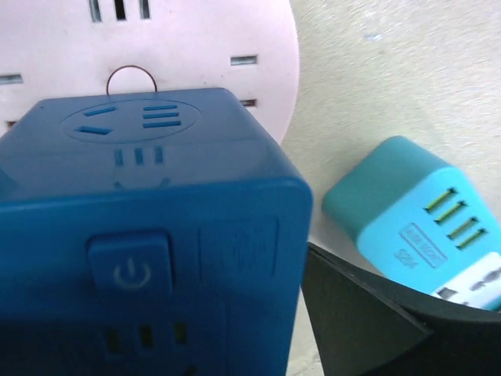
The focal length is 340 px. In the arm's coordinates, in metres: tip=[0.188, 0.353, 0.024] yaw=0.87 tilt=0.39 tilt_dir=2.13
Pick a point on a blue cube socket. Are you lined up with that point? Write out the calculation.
Blue cube socket: pixel (112, 235)
Where the gripper would land: (193, 234)
Gap right in the image ≈ -0.022 m
Gap up in the image ≈ 0.057 m
Image right, in the arm's axes = (cos(yaw), sin(yaw)) = (cos(0.87), sin(0.87)) = (0.645, 0.764)
Image up, in the arm's axes = (-sin(yaw), cos(yaw)) = (-0.764, 0.645)
Move = gap right × image right + gap up × image up = -0.022 × (0.645, 0.764) + 0.057 × (-0.764, 0.645) = (-0.058, 0.020) m
New position = tip + move = (0.188, 0.353) + (-0.058, 0.020) = (0.130, 0.373) m
Length of the move = √((-0.058)² + 0.020²) = 0.061 m
Lined up (within 0.02 m)? 0.061 ≥ 0.02, so no
